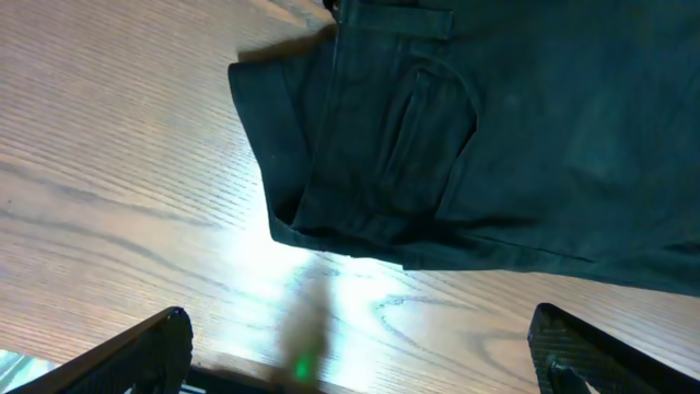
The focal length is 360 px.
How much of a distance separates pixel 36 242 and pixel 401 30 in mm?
389

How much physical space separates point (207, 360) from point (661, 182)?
0.455m

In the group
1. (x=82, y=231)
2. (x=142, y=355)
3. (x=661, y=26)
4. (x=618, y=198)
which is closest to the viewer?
(x=142, y=355)

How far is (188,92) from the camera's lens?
0.268 meters

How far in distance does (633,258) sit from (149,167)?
1.304 ft

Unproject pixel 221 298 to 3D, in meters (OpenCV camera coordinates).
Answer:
(-0.134, 0.102, 0.359)

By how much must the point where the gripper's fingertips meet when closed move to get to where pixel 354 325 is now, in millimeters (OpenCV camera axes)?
(3, 98, 270)

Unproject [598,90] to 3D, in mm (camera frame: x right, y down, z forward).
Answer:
(157, -68, 225)

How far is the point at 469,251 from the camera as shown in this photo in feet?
0.857

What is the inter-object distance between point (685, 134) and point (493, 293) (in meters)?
0.189

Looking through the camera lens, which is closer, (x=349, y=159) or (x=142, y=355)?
(x=142, y=355)

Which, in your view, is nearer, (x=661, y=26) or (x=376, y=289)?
(x=661, y=26)

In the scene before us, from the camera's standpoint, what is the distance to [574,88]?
22.5 centimetres

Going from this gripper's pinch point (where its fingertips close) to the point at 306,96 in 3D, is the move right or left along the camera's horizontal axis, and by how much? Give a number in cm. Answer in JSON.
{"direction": "left", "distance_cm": 3.1}

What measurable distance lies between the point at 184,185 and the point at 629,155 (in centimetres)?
33.7

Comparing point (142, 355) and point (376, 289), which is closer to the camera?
point (142, 355)

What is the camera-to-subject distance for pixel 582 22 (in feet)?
0.704

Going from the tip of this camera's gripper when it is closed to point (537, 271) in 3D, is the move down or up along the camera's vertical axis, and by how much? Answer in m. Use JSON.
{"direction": "down", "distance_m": 0.024}

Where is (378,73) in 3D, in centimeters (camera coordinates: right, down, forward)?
(1.7, -8.1, 23.4)

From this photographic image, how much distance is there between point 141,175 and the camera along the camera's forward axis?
30.2 centimetres

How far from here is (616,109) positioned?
0.228 m

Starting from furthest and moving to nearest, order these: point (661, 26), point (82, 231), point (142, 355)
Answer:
point (82, 231) → point (661, 26) → point (142, 355)

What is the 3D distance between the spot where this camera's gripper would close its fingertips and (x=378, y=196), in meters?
0.173

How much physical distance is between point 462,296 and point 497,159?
0.493ft

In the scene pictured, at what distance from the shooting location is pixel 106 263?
0.349 metres

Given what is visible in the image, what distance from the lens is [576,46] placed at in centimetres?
21.8

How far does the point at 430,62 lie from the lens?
0.751 ft
